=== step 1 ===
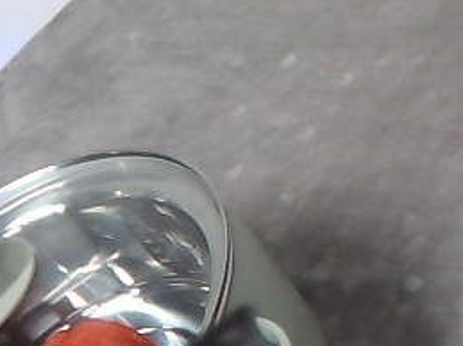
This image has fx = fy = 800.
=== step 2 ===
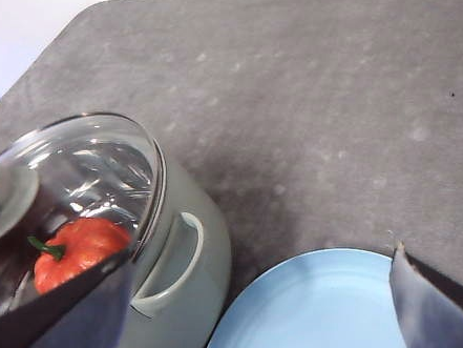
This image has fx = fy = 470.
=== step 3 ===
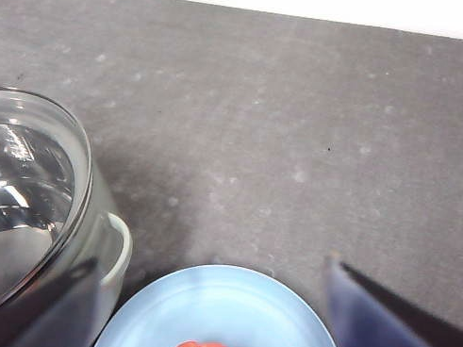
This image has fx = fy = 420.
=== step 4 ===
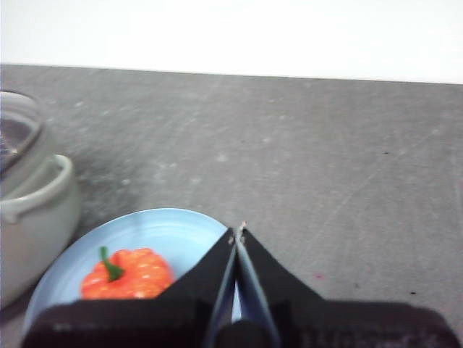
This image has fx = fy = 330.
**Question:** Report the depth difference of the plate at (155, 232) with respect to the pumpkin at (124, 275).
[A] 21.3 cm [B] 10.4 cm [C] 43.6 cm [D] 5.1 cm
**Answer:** [B] 10.4 cm

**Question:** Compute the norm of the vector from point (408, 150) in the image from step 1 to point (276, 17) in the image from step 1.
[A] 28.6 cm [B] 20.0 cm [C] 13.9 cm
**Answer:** [A] 28.6 cm

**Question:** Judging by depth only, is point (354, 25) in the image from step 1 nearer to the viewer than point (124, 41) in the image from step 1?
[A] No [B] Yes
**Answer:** [B] Yes

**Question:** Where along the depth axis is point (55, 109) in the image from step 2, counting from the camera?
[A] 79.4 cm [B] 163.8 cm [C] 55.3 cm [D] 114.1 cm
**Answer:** [A] 79.4 cm

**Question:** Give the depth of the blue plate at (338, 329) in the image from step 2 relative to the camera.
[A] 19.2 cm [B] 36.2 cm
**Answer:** [B] 36.2 cm

